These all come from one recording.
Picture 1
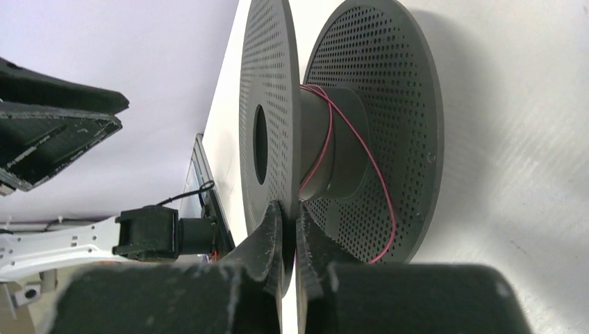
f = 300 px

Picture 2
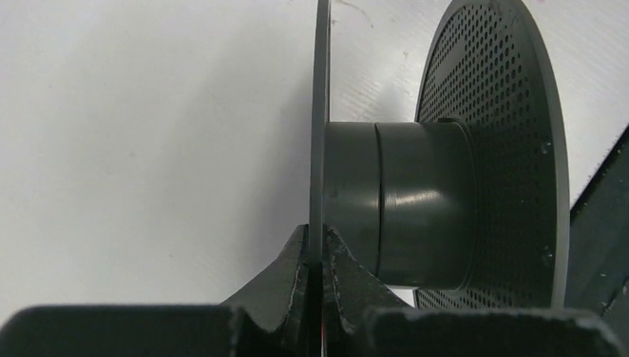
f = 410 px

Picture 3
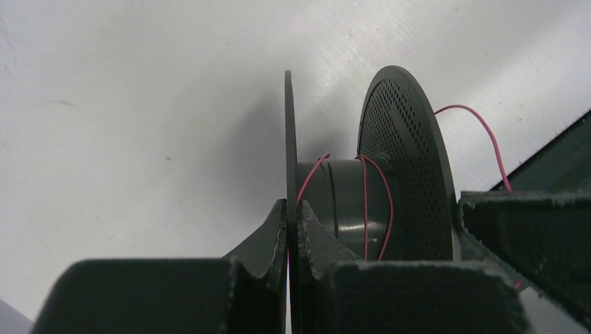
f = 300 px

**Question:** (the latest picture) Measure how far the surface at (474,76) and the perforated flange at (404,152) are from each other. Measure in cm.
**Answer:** 20.4

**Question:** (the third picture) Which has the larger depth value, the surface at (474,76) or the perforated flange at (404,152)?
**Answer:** surface at (474,76)

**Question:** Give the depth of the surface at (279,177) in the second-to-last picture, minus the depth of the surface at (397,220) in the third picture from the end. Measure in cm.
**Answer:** 15.3

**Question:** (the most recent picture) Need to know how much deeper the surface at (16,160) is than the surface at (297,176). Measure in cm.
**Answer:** 14.5

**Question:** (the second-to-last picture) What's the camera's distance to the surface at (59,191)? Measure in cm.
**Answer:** 33.5

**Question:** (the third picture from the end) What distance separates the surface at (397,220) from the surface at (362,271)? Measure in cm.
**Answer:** 15.0

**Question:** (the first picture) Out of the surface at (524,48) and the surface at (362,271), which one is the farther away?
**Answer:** surface at (524,48)

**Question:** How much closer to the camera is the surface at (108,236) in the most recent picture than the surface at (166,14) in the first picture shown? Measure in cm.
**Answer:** 19.4

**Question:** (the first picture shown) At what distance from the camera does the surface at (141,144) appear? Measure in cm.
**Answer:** 69.9

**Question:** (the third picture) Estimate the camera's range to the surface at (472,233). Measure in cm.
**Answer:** 10.3

